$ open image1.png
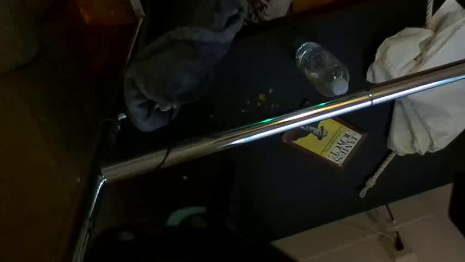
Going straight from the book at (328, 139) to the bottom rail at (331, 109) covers 51.0 cm.
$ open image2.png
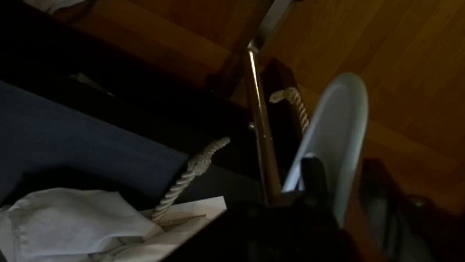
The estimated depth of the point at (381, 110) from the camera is 90.3 cm.
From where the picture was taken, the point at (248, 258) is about 11.3 cm away.
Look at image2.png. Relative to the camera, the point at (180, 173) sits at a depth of 42.5 cm.
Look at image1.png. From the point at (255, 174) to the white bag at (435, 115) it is 42.6 cm.
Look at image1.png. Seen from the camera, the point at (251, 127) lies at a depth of 42.4 cm.
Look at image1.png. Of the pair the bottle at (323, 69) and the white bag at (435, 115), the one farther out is the white bag.
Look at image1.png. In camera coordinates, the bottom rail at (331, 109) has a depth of 41.7 cm.
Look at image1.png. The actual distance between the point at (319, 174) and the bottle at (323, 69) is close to 33.5 cm.
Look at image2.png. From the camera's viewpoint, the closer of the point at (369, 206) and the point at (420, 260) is the point at (420, 260).
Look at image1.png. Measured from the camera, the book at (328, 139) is 91.1 cm away.
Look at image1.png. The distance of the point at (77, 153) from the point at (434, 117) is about 80.0 cm.
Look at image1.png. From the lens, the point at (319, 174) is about 96.0 cm away.
